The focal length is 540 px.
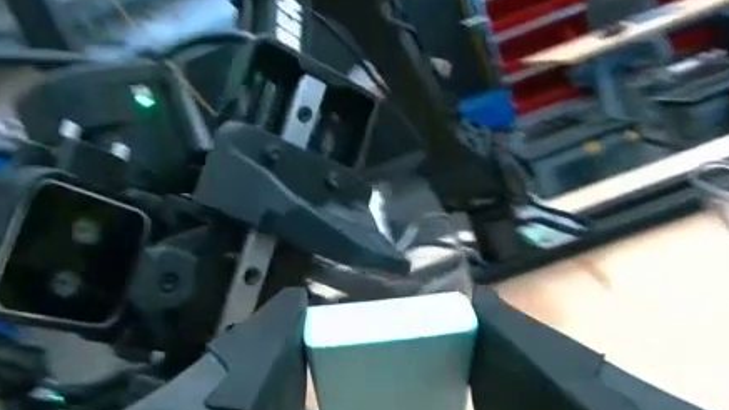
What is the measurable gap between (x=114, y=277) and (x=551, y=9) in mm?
4054

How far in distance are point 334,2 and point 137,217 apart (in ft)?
1.01

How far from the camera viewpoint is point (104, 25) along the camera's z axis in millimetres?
3608

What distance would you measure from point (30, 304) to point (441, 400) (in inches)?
5.32

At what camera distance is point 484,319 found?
0.301ft

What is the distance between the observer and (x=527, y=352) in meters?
0.08

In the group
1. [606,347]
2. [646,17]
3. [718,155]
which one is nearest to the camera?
[606,347]

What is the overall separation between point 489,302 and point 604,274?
18.98 inches

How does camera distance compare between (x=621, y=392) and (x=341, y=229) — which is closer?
(x=621, y=392)

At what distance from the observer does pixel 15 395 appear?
24.72 inches

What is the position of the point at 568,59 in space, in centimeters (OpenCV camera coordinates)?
(109.3, -78.6, 297.3)

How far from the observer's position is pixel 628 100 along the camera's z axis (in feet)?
10.44

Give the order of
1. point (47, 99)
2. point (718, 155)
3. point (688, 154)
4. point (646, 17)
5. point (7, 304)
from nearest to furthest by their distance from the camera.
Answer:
point (7, 304) → point (47, 99) → point (718, 155) → point (688, 154) → point (646, 17)

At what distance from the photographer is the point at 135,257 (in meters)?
0.18

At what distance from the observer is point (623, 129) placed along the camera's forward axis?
2307 mm

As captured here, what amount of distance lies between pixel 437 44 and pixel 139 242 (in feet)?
12.34

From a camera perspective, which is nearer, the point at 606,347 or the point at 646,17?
the point at 606,347

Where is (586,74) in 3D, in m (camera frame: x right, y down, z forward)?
(1.341, -0.793, 3.345)

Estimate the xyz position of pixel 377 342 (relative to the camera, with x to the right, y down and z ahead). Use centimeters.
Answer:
(0.2, 2.2, 8.7)

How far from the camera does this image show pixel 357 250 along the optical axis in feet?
0.56

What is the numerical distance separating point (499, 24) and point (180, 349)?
393.3cm

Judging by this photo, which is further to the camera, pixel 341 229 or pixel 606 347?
pixel 606 347

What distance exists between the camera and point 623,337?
43.2 centimetres
